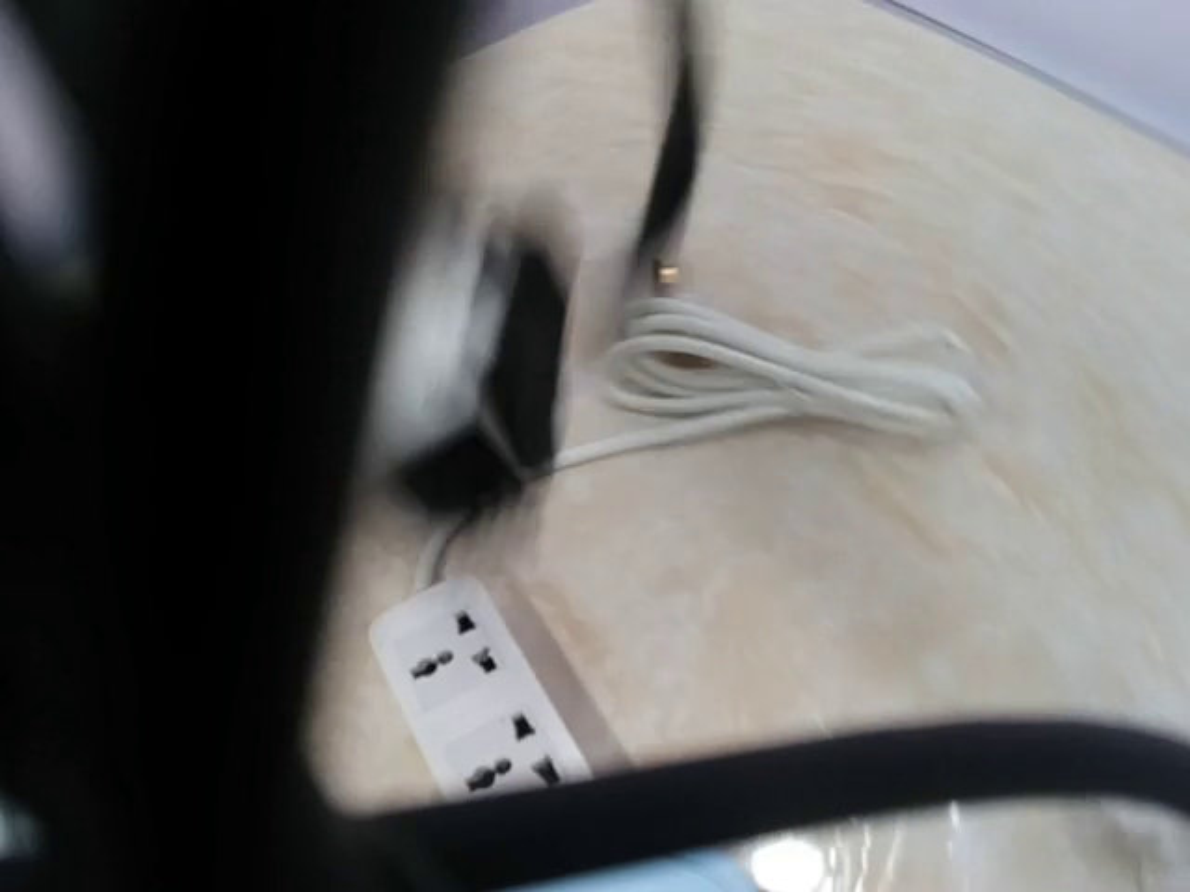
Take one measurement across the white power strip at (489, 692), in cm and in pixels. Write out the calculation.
Real span ≈ 4.9 cm
Edge pixels: (415, 735), (531, 669)
Span in pixels = √((531 − 415)² + (735 − 669)²) = 133 px
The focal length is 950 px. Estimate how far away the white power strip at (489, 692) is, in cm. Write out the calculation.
Distance = focal length × real span / span in pixels = 950 × 4.9 / 133 = 35.0 cm
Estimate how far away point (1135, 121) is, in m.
0.538
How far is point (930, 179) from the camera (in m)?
0.524
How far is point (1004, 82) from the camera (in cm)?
57.8
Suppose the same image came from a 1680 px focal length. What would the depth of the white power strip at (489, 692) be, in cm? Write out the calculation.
Distance = focal length × real span / span in pixels = 1680 × 4.9 / 133 = 61.9 cm
